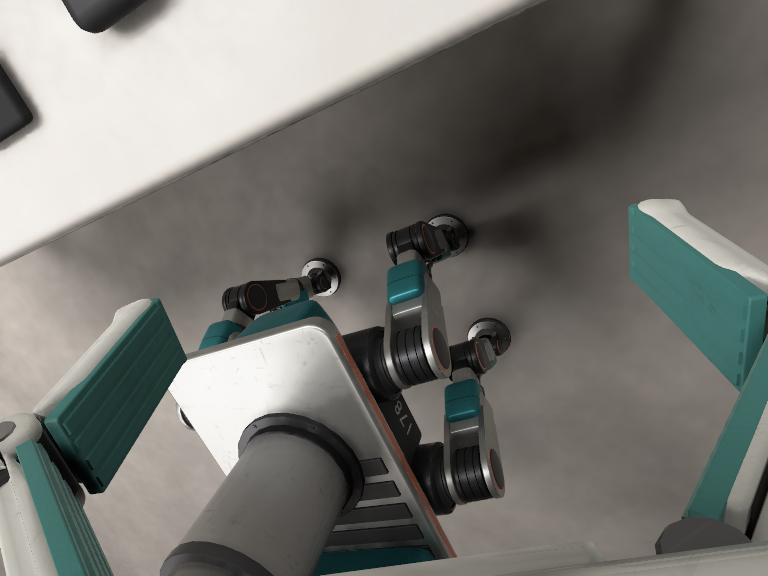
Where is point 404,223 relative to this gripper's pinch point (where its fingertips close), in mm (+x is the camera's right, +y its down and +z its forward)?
(42, -140, 1024)

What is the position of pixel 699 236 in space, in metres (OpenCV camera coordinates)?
(0.075, -0.012, 0.131)

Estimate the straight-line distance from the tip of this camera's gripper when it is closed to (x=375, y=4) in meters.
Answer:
0.229

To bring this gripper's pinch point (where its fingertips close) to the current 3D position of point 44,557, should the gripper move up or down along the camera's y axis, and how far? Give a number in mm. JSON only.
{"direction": "down", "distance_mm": 43}

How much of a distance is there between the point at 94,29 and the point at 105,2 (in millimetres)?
25

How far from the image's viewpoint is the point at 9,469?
4.35 inches

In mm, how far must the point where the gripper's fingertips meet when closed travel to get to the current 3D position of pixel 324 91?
232

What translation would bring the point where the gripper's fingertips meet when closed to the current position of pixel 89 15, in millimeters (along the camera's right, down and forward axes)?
(-193, -176, 184)

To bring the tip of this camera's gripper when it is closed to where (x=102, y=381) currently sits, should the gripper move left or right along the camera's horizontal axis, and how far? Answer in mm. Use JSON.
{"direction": "left", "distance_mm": 74}

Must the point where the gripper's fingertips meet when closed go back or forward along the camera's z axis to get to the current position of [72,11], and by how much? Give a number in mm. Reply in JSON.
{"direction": "forward", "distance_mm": 185}

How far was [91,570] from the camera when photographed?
8.6cm

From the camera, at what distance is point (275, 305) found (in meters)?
1.098

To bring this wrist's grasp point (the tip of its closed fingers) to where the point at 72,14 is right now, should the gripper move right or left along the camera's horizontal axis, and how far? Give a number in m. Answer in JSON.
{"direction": "left", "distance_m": 0.206}

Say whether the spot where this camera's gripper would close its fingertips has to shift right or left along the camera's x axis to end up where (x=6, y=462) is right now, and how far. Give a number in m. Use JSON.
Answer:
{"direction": "left", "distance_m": 0.080}

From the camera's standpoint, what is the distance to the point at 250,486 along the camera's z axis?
2.200 feet

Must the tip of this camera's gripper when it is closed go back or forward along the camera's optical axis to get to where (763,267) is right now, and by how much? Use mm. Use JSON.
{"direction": "back", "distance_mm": 57}

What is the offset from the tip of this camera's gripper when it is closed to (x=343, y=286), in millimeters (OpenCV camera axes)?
(-99, -3, 1142)

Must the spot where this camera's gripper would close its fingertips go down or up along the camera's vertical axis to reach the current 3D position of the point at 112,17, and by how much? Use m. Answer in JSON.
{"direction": "up", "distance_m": 0.176}

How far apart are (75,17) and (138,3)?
1.77 inches

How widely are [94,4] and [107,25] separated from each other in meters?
0.016
